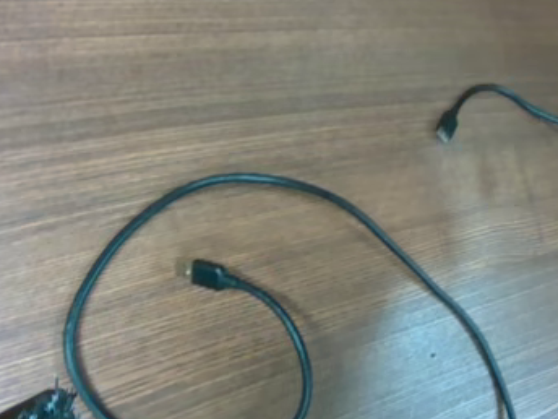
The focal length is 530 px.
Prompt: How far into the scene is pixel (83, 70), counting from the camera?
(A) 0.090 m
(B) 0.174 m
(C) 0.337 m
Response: C

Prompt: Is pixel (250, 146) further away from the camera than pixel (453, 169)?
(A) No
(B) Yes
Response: A

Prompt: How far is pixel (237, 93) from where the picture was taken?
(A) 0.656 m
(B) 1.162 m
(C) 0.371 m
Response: C

